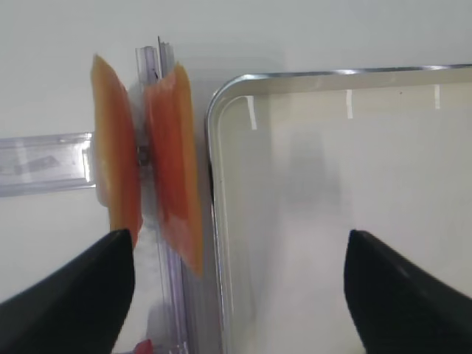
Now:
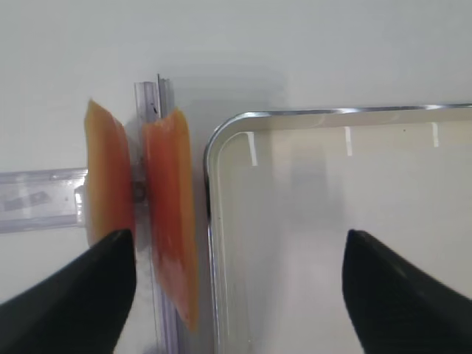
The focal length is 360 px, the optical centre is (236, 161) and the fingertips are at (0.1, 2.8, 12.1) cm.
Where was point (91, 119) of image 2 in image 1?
[97, 75]
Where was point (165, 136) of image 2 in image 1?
[167, 95]
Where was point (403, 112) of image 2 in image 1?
[399, 73]
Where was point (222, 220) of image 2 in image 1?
[223, 183]
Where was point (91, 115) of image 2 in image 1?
[97, 70]
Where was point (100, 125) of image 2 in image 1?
[106, 79]
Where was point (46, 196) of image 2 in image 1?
[54, 160]
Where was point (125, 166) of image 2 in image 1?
[129, 129]
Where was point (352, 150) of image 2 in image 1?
[352, 113]
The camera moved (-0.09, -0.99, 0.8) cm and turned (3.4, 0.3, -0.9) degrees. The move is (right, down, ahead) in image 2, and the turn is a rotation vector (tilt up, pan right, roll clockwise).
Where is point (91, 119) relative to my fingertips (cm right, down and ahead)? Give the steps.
In image 1: (97, 75)
Lens distortion: small
With the camera's turn undone = (97, 75) rotated by (-3.4, -0.3, 0.9) degrees = (98, 95)
Disparity in y = 95 − 119 = -24 px
Pixels from centre = 95 − 161 = -66 px
Depth = (focal length × move down − pixels from centre × move ahead) ÷ disparity = (360 × (-0.99) − (-66) × 0.8) ÷ (-24) = (-356.4 − (-52.8)) ÷ (-24) = -303.6 ÷ (-24) = 12.7 cm
Right of the camera = (x − centre x) × depth ÷ focal length = (91 − 236) × 12.7 ÷ 360 = -5.1 cm
Down from the camera = (y − centre y) × depth ÷ focal length = (119 − 161) × 12.7 ÷ 360 = -1.5 cm
Offset = (right, down, depth) − fingertips = (-5.1, -1.5, 12.7) − (0.1, 2.8, 12.1) = (-5.2, -4.3, 0.6) cm
Would closing now pinch that exact spot? no
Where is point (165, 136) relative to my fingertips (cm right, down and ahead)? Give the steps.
In image 1: (167, 95)
Lens distortion: small
With the camera's turn undone = (167, 95) rotated by (-3.4, -0.3, 0.9) degrees = (167, 116)
Disparity in y = 116 − 136 = -20 px
Pixels from centre = 116 − 161 = -45 px
Depth = (focal length × move down − pixels from centre × move ahead) ÷ disparity = (360 × (-0.99) − (-45) × 0.8) ÷ (-20) = (-356.4 − (-36)) ÷ (-20) = -320.4 ÷ (-20) = 16.0 cm
Right of the camera = (x − centre x) × depth ÷ focal length = (165 − 236) × 16.0 ÷ 360 = -3.2 cm
Down from the camera = (y − centre y) × depth ÷ focal length = (136 − 161) × 16.0 ÷ 360 = -1.1 cm
Offset = (right, down, depth) − fingertips = (-3.2, -1.1, 16.0) − (0.1, 2.8, 12.1) = (-3.3, -3.9, 3.9) cm
Would closing now pinch that exact spot? no
